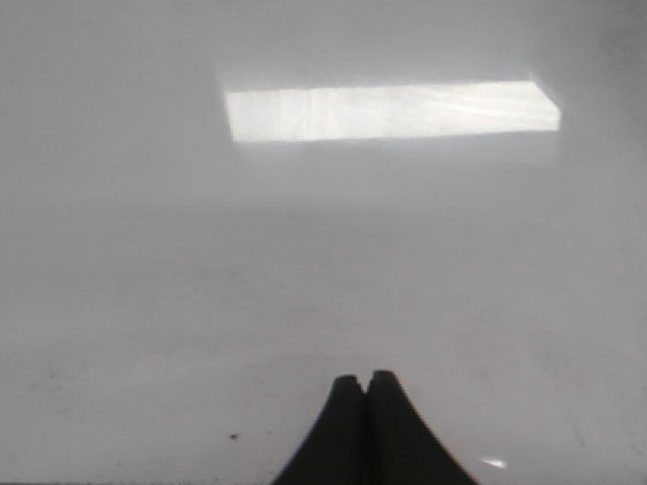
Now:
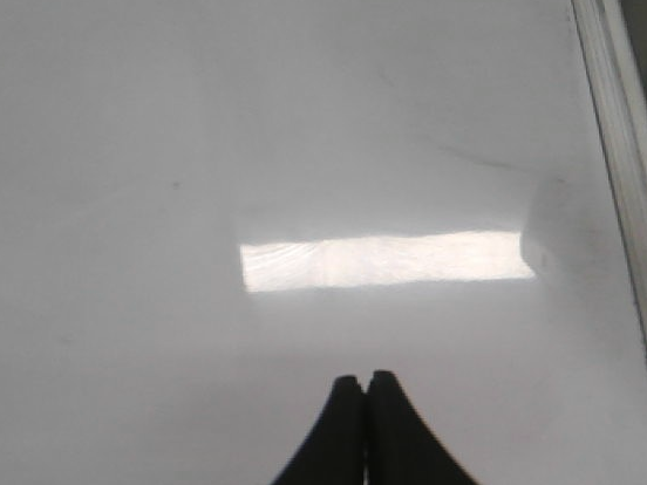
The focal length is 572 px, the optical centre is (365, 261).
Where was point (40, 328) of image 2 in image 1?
out of view
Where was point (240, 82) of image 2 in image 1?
out of view
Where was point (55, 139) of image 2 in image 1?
out of view
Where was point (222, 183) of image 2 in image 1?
out of view
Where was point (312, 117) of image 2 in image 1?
out of view
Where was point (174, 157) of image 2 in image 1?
out of view
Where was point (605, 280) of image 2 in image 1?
[646, 53]
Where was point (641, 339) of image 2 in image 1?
out of view
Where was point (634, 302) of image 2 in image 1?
out of view
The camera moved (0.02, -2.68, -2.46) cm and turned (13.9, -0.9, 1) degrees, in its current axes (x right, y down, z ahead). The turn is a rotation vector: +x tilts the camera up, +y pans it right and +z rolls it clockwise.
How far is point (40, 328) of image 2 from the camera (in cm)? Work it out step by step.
Match in image 1: out of view, so can't triangulate
Depth by eye ≈ 20.0 cm
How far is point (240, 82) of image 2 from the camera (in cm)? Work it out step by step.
Match in image 1: out of view, so can't triangulate
Depth by eye ≈ 24.6 cm
